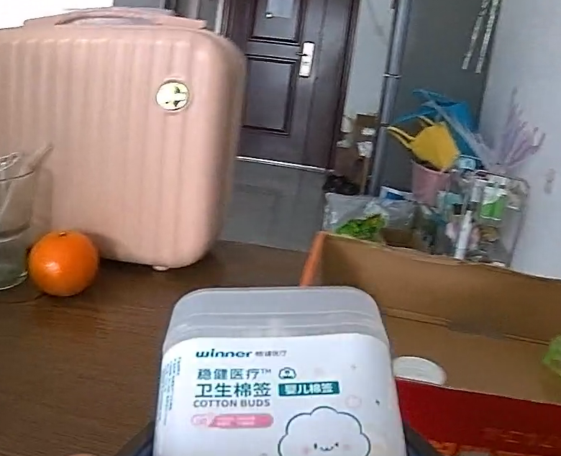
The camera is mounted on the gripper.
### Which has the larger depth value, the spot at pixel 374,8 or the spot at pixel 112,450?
the spot at pixel 374,8

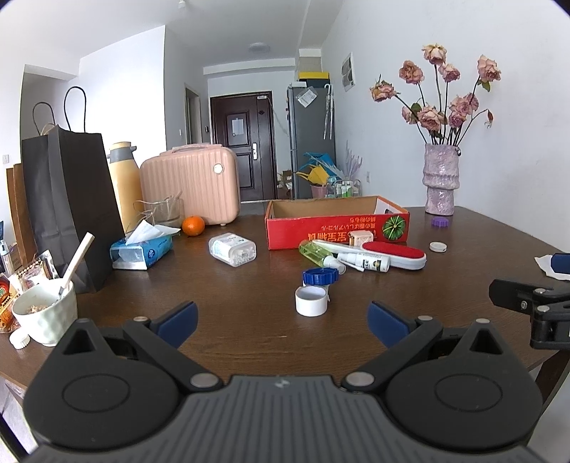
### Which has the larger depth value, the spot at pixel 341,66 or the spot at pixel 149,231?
the spot at pixel 341,66

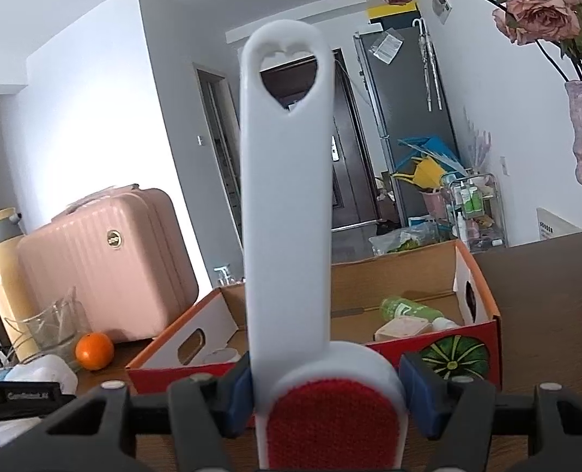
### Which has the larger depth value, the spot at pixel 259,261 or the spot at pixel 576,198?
the spot at pixel 576,198

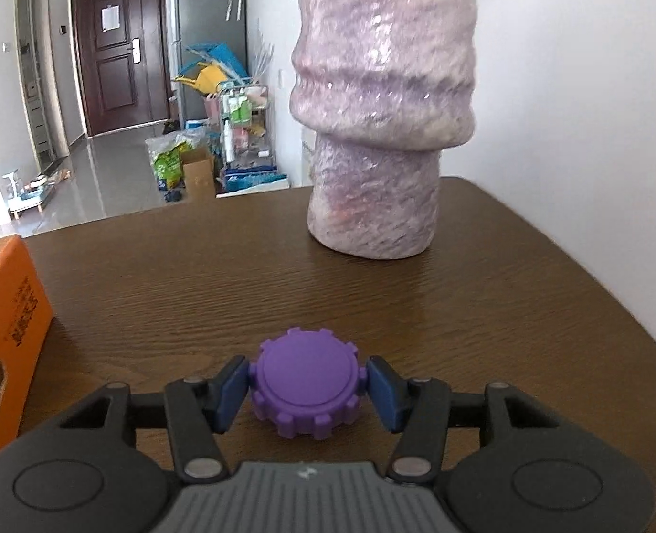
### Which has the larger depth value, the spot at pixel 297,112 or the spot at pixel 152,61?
the spot at pixel 152,61

